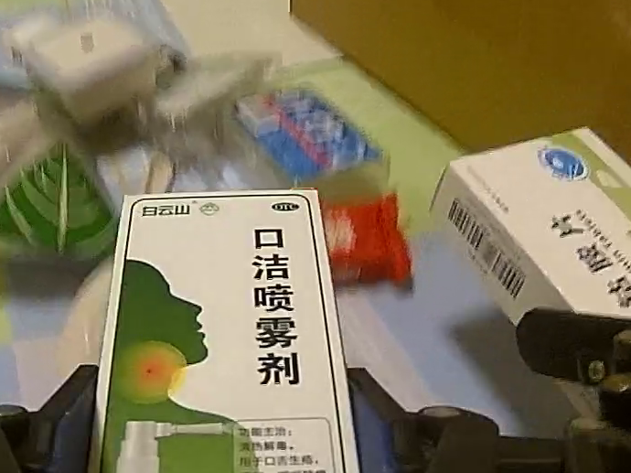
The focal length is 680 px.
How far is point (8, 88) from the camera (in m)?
0.35
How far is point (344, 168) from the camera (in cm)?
30.3
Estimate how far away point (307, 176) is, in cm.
29.8
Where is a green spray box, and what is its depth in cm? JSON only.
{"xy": [222, 459], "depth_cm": 11.9}
